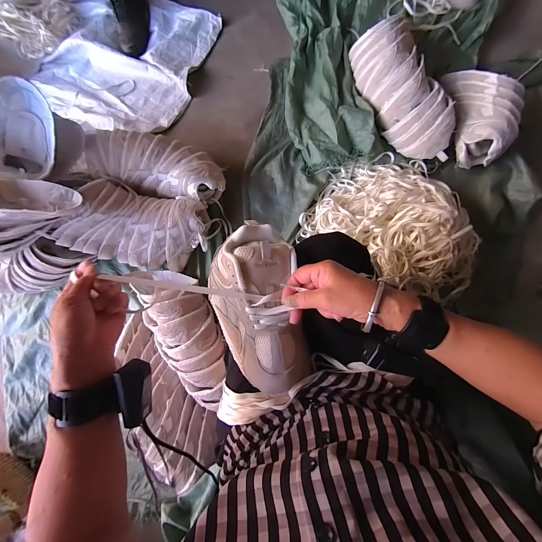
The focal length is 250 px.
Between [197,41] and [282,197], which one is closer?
[282,197]

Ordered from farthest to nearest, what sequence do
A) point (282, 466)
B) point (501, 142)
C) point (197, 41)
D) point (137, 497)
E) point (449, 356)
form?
point (197, 41)
point (137, 497)
point (501, 142)
point (449, 356)
point (282, 466)

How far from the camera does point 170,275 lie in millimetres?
803

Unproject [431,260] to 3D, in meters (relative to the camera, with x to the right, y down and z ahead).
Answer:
(0.434, -0.029, 0.678)

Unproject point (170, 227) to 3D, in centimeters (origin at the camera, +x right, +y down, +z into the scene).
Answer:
(-28.4, -12.3, 70.8)

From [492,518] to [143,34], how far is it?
4.825 feet

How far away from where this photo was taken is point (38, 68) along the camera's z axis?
1025 millimetres

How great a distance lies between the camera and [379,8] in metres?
0.840

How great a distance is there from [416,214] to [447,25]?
2.349 feet

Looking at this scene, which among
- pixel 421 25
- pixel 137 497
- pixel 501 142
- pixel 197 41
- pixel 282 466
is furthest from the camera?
pixel 197 41

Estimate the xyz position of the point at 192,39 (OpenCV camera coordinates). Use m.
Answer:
(-0.292, -0.862, 0.932)

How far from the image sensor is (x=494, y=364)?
9.60 inches

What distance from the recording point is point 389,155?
2.559 feet

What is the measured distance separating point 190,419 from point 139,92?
113.3 cm

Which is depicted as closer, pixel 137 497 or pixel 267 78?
pixel 137 497

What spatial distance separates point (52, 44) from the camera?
967 mm

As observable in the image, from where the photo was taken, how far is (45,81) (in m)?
1.001

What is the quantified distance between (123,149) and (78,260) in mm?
367

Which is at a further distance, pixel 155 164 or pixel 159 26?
pixel 159 26

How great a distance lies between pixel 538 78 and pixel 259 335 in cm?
119.3

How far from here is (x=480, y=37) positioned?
0.794 metres

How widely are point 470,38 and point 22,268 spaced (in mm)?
1569

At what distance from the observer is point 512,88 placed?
64.1 cm
